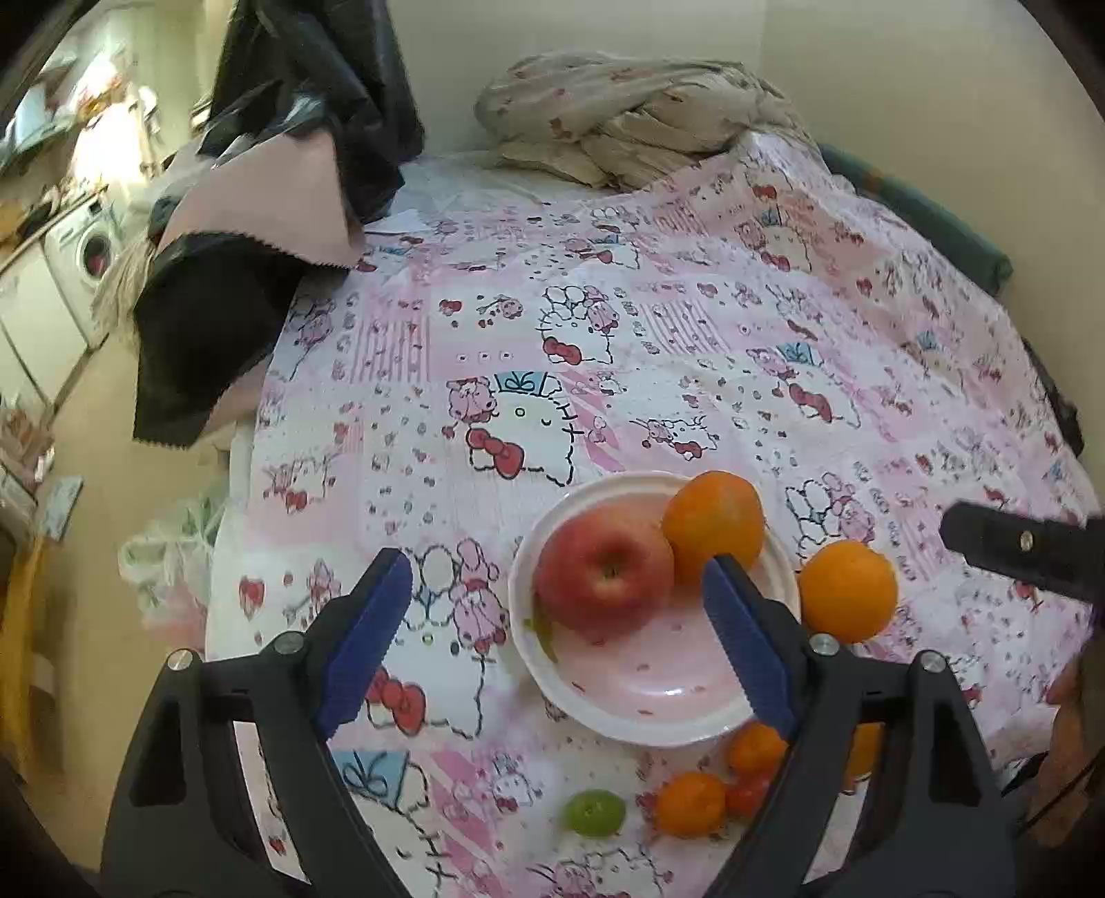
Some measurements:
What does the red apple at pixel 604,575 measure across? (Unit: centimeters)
8 centimeters
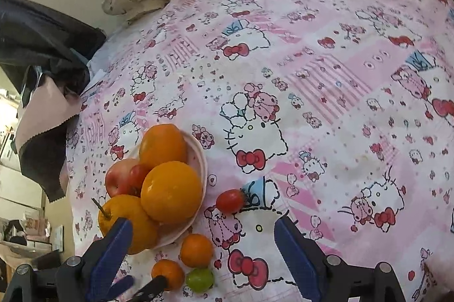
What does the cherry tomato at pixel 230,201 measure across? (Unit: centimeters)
4 centimeters
